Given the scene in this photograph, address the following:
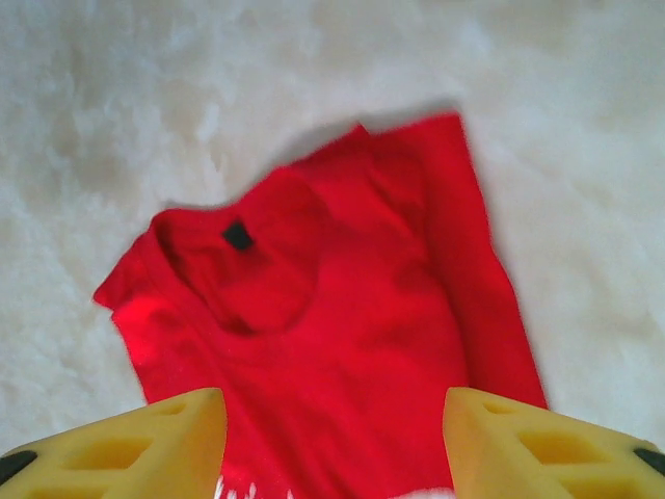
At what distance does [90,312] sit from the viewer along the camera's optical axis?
1.129ft

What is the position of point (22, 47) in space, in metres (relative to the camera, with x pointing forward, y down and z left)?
(0.329, -0.168, 0.252)

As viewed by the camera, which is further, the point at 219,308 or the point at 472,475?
the point at 219,308

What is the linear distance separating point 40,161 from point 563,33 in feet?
1.27

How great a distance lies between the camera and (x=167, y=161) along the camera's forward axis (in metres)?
0.27

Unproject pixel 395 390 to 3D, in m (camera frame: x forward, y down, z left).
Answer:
(0.186, 0.062, -0.029)

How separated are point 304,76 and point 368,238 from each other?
100 millimetres

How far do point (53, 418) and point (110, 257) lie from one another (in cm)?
21.1

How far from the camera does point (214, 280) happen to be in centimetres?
25.5

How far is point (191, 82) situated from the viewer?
0.25 metres

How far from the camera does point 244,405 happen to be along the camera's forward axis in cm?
24.9

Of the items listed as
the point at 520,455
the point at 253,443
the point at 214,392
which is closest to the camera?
the point at 520,455

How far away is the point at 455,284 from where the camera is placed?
0.19m

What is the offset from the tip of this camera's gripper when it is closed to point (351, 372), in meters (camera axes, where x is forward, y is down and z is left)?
(0.104, 0.022, -0.009)

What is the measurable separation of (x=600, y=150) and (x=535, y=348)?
89 millimetres

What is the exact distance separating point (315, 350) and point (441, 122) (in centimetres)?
12.4

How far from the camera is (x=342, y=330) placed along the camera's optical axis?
18.8 centimetres

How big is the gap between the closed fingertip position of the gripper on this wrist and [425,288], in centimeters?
9.1

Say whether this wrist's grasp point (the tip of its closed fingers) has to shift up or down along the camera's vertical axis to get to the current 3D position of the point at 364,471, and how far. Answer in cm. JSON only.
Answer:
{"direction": "down", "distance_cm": 7.9}

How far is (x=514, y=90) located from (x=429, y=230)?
0.225ft

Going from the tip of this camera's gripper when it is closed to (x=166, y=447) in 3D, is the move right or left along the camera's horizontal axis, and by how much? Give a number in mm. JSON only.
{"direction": "left", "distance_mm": 27}

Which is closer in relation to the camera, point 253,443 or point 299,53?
point 299,53

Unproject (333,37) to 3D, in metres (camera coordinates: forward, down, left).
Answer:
(0.205, -0.109, 0.000)

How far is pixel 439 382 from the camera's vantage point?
0.17 m

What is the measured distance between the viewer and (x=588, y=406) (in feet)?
0.58

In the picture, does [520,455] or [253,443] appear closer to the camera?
[520,455]

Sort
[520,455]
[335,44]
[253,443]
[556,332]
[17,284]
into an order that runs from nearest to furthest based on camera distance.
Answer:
[520,455]
[556,332]
[335,44]
[253,443]
[17,284]
